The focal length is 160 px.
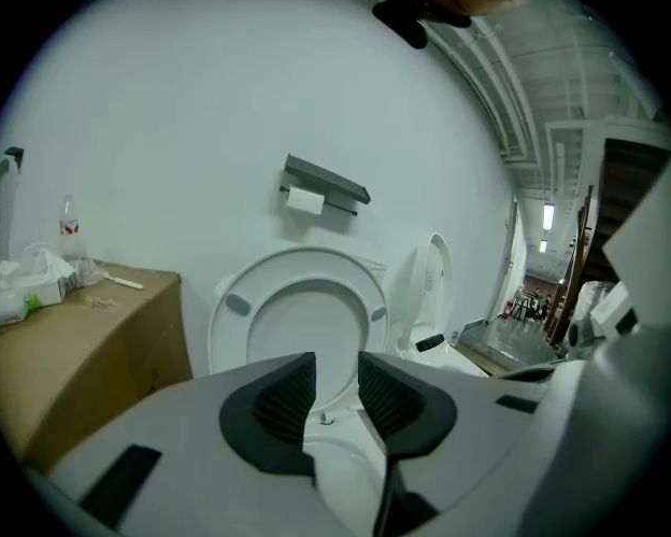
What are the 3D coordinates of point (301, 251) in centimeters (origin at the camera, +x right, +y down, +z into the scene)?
(-5.5, -2.8, 26.0)

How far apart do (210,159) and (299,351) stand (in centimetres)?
56.1

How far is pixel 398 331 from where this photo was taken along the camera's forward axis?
689mm

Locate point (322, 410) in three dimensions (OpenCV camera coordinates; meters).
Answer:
(-0.032, 0.351, 0.323)

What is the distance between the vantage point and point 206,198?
37.7cm

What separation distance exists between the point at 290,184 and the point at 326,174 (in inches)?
4.46

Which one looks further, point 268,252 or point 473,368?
point 473,368

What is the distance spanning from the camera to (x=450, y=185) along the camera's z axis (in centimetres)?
80.6

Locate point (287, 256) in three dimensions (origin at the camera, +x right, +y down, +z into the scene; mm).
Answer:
(-76, -19, 252)

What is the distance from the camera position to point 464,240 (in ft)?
3.295

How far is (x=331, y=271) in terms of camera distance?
28.6cm

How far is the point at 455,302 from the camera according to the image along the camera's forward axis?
1146 millimetres

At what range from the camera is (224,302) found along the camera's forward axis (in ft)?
0.709

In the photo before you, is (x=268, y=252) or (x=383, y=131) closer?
(x=268, y=252)

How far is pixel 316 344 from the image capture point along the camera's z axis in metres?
0.291

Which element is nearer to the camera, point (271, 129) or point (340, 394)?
point (340, 394)

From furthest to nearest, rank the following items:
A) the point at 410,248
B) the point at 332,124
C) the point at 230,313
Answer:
the point at 410,248
the point at 332,124
the point at 230,313

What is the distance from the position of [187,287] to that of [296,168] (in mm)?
491

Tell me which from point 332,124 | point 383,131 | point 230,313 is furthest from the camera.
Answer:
point 383,131

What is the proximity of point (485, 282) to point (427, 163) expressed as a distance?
5.244 ft

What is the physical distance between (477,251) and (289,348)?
1645mm

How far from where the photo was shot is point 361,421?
1.083 feet

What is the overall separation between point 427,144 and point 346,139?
49.9cm
